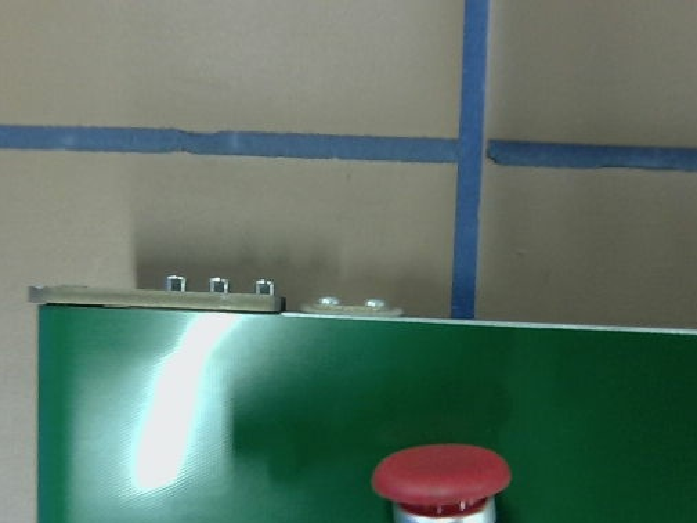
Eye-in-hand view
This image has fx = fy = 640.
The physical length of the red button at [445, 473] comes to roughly 1.7 in.
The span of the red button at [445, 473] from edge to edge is 0.8 in.
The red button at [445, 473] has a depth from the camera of 7.7 in.
